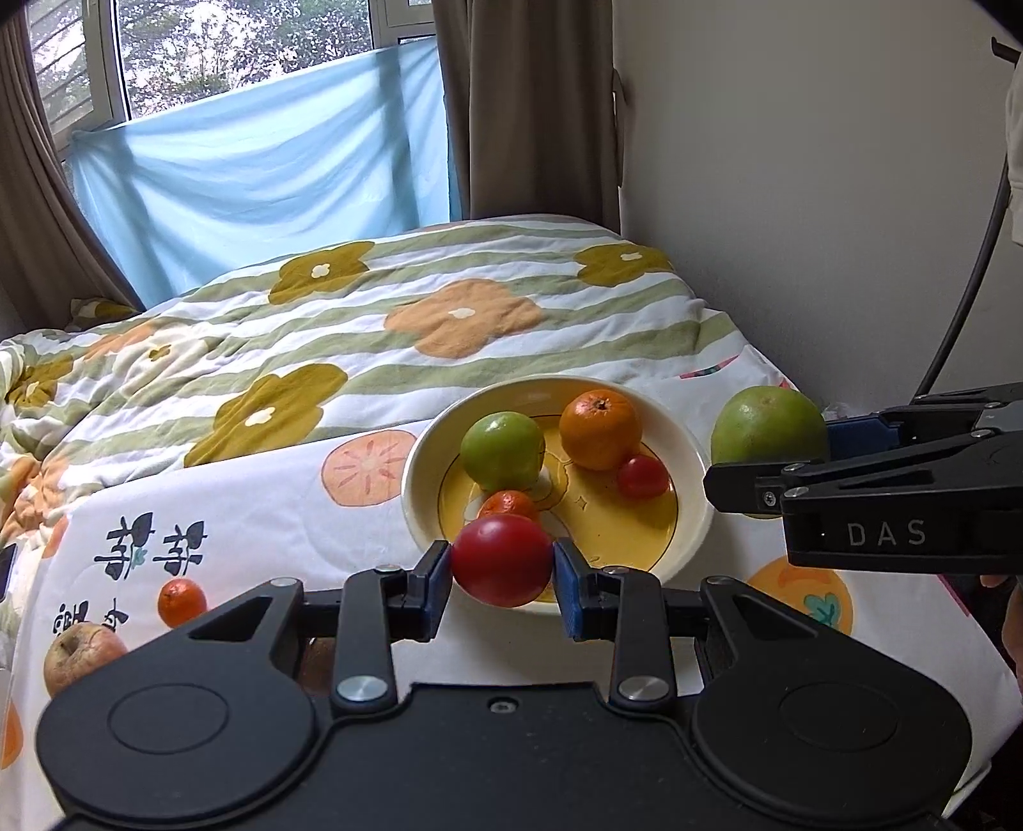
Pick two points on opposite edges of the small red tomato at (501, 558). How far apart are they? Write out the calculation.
Real size ~ 2.8 cm
Opposite edges: (501, 514), (501, 606)
Size in the image = 606 - 514 = 92 px
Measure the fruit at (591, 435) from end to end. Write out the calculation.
Real size ~ 5.5 cm
Opposite edges: (567, 454), (631, 406)
Size in the image = sqrt((631 - 567)**2 + (454 - 406)**2) = 80 px
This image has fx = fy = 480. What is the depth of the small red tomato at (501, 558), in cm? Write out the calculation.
Depth = focal length * real size / size in the image = 480 * 2.8 / 92 = 14.6 cm
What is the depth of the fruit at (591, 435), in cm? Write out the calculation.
Depth = focal length * real size / size in the image = 480 * 5.5 / 80 = 33.0 cm
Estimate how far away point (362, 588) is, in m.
0.096
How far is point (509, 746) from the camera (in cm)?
5.2
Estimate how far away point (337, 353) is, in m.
0.813
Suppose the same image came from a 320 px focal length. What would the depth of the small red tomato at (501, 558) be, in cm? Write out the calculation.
Depth = focal length * real size / size in the image = 320 * 2.8 / 92 = 9.7 cm
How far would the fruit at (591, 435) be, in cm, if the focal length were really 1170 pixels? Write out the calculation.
Depth = focal length * real size / size in the image = 1170 * 5.5 / 80 = 80.4 cm
